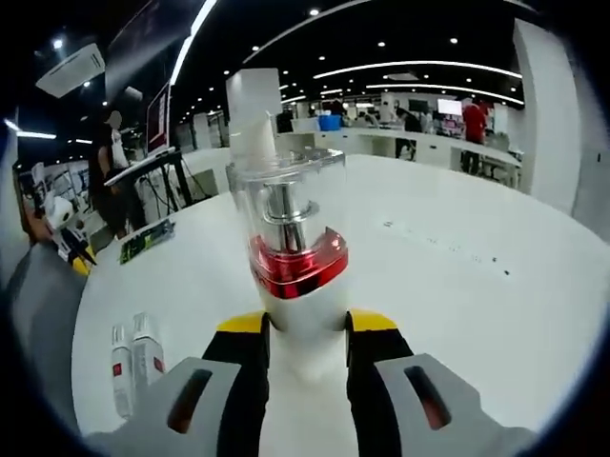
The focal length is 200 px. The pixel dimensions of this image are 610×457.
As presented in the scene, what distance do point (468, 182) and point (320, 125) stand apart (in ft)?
9.13

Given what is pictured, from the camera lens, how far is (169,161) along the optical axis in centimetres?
56.6

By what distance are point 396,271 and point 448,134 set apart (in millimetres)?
5052

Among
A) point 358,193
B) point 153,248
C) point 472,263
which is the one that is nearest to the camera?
point 472,263

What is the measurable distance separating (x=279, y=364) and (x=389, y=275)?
166 mm

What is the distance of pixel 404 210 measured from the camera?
37.9cm

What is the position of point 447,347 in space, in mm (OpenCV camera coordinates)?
(135, 119, 131)

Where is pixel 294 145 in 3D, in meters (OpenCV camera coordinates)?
(-0.223, -1.502, 3.596)

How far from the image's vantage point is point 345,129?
2.97 meters

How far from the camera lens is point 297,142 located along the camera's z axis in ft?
11.79

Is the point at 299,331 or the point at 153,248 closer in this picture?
the point at 299,331

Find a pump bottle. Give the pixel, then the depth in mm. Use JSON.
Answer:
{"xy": [294, 257], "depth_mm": 81}

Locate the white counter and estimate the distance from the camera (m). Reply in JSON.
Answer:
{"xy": [457, 295], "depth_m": 0.181}

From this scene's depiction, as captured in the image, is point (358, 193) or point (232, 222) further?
point (358, 193)

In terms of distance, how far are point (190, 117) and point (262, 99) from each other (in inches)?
85.83

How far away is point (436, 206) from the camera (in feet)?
1.26

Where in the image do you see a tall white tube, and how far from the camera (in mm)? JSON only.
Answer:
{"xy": [310, 328], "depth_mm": 87}

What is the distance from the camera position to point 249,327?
0.278ft

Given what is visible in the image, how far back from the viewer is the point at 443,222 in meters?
0.32

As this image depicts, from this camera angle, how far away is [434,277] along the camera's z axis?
21.6 centimetres
